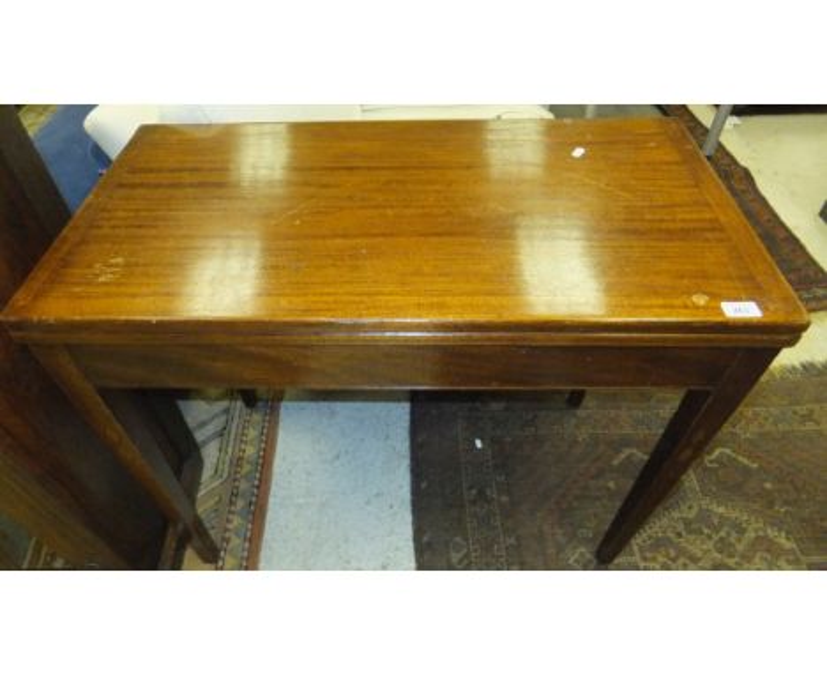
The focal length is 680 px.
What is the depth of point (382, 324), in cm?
78.3
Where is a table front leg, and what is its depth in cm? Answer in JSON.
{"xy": [682, 446], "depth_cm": 94.5}
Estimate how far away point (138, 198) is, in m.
0.933
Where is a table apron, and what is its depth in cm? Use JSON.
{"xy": [402, 364], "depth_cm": 83.5}
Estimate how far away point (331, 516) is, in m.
1.278
